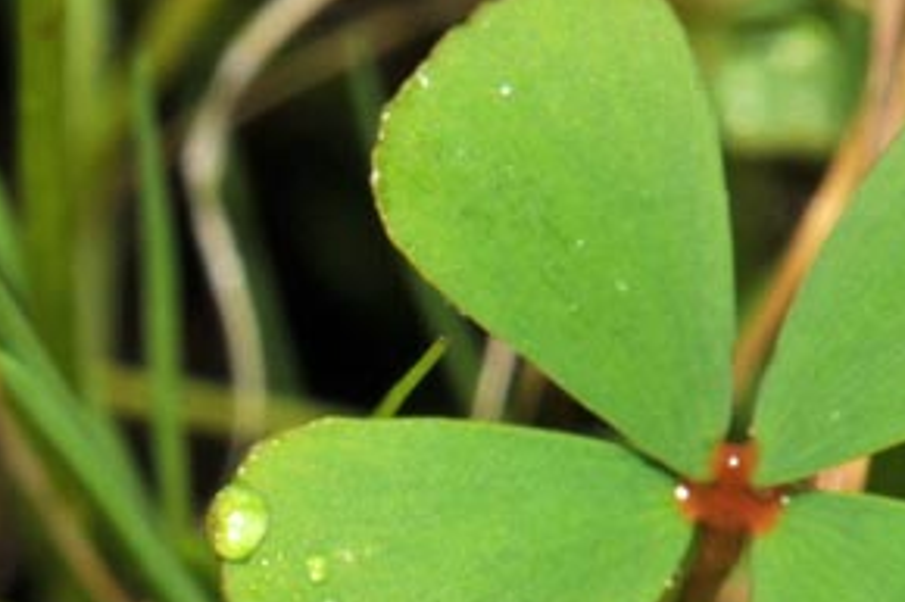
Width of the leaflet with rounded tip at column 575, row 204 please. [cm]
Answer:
0.8 centimetres
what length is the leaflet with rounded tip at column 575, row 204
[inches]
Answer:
0.5 inches
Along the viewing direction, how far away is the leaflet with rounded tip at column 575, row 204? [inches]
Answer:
3.7 inches
